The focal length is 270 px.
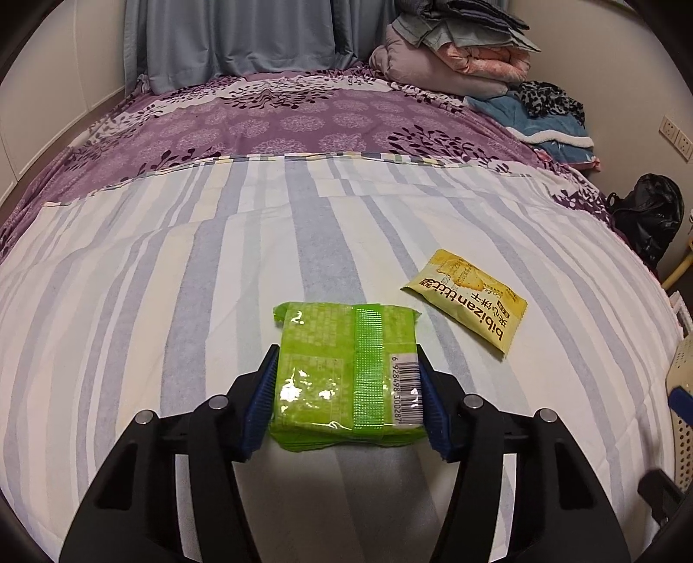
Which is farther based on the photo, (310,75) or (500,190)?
(310,75)

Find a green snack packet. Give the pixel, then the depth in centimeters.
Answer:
(346, 367), 9.6 centimeters

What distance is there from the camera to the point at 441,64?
2.410 ft

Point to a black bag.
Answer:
[648, 216]

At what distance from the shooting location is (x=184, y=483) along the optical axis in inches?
3.08

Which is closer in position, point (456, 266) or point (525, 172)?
point (456, 266)

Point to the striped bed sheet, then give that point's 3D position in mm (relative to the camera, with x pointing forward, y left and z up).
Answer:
(173,303), at (145, 109, -13)

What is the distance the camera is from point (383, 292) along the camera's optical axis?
157mm

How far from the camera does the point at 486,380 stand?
0.121m

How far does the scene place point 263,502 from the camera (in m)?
0.079

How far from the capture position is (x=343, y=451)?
0.098 meters

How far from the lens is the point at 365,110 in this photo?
585mm

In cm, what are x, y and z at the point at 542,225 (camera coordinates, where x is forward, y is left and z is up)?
(25.3, -24.2, 7.1)

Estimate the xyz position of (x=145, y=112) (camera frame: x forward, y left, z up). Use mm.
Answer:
(576, 680, 590)

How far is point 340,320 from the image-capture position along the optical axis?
110mm

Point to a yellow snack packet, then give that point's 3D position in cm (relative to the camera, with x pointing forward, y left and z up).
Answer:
[471,296], at (14.4, -7.5, -0.7)

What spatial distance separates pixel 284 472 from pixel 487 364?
0.116m

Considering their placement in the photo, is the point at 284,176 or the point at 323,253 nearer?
the point at 323,253

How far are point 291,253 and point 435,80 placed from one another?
1.090 metres

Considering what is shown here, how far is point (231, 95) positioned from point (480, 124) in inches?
31.10

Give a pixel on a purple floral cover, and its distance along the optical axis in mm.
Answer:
[282,121], 492 mm

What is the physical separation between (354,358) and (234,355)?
0.066m
